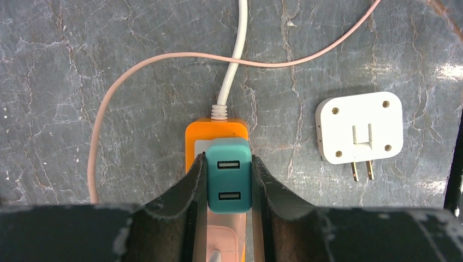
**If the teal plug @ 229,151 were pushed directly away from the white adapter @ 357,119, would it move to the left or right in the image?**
left

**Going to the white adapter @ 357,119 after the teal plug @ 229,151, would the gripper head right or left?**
right

